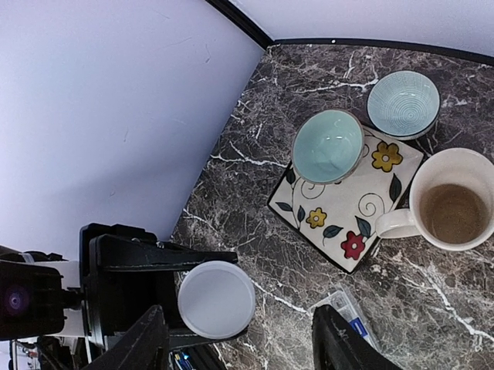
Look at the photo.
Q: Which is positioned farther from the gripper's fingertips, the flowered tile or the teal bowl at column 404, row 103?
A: teal bowl
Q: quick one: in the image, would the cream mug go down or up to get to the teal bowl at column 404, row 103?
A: up
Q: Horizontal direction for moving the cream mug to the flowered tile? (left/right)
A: left
